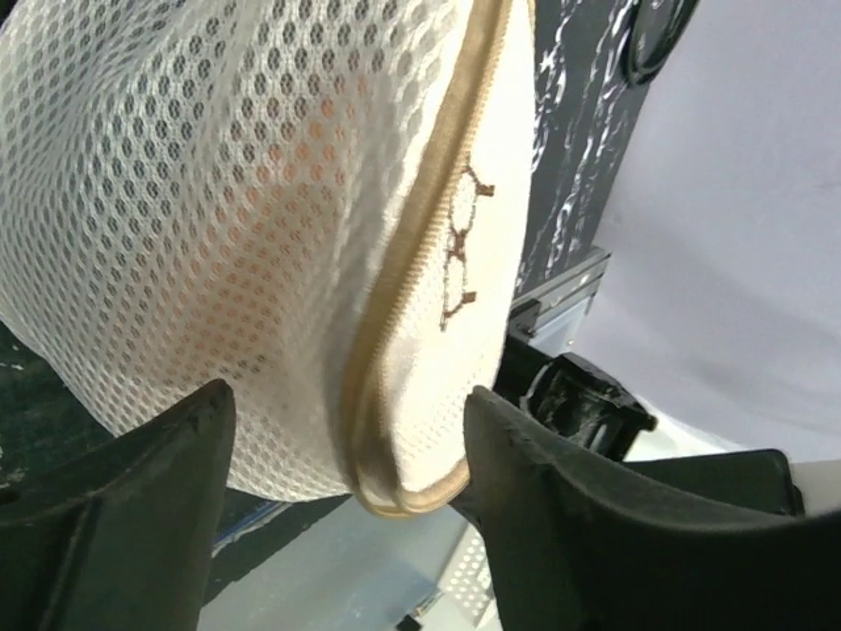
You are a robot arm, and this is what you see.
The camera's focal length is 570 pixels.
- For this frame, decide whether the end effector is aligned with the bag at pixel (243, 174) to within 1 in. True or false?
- false
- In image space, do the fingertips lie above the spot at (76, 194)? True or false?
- false
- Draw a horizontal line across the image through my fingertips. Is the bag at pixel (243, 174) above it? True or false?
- true
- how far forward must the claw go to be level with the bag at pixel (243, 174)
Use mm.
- 18 mm
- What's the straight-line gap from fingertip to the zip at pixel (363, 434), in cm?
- 2.0 cm
